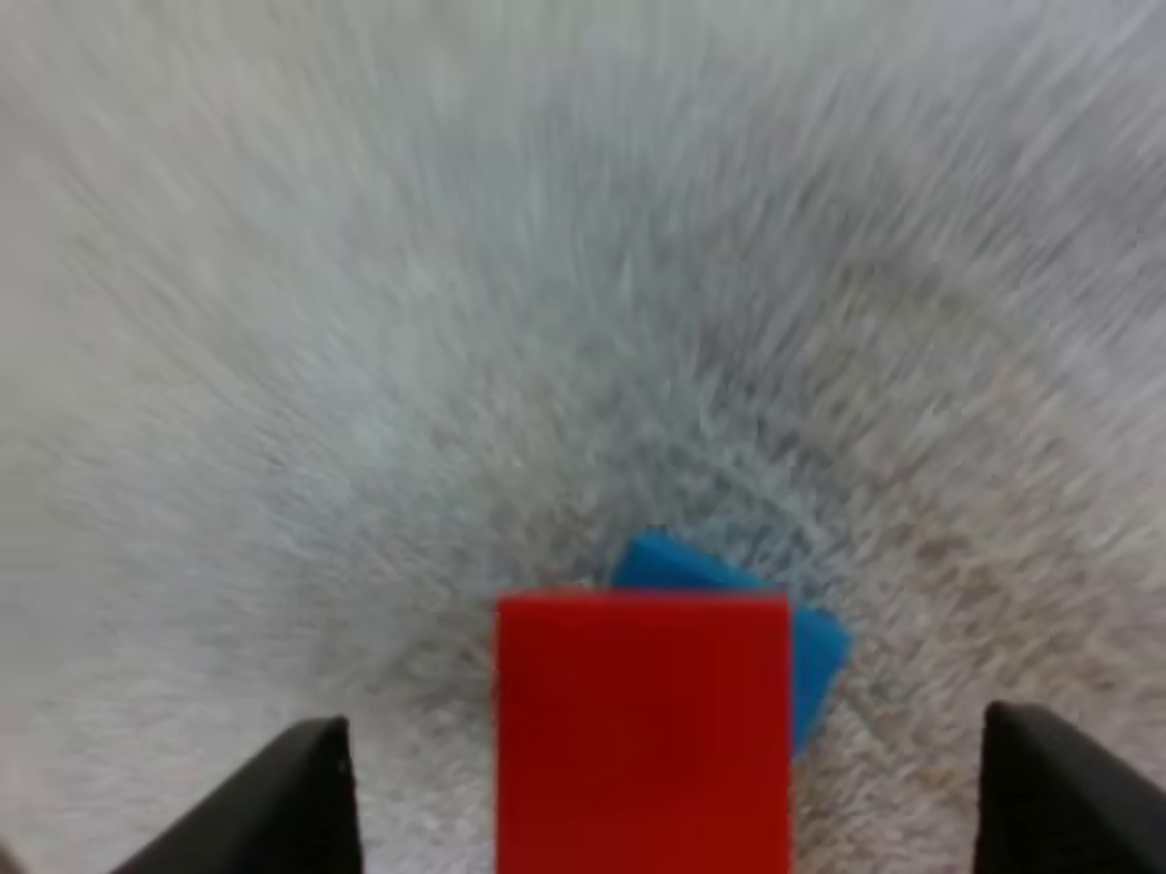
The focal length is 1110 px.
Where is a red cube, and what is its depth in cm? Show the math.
Position in the image: (645, 701)
Endpoints: (498, 733), (789, 733)
Apparent size = 789 − 498 = 291 px
Physical size ≈ 3.6 cm
Distance from the camera = focal length × physical size / apparent size = 1110 × 3.6 / 291 = 13.7 cm
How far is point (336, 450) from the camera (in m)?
0.226
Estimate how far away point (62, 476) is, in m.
0.234
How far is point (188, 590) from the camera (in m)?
0.230
